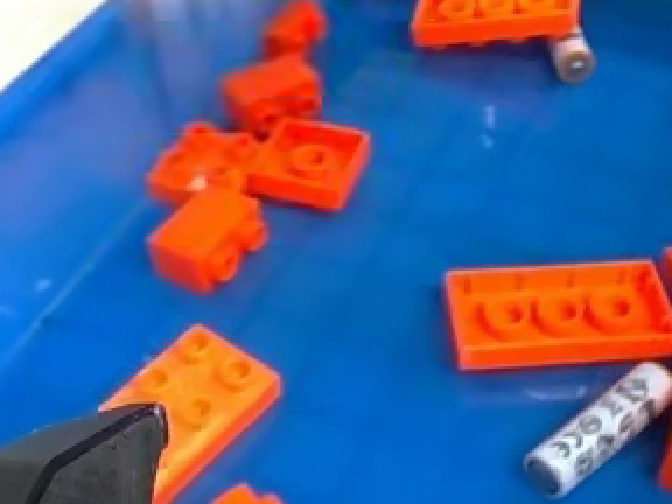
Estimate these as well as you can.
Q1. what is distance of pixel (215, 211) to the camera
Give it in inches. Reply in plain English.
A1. The estimated depth of pixel (215, 211) from the camera is 10.8 inches.

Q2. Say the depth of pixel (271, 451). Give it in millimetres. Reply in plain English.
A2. Along the camera's viewing axis, pixel (271, 451) is 230 millimetres out.

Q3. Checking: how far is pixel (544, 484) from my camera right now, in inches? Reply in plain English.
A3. Measured from the camera, pixel (544, 484) is 8.5 inches away.

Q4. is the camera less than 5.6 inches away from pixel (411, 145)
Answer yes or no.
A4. no

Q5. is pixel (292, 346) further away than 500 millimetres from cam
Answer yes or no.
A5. no

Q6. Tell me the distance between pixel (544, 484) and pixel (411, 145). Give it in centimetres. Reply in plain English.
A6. The direct distance between pixel (544, 484) and pixel (411, 145) works out to 13.8 centimetres.

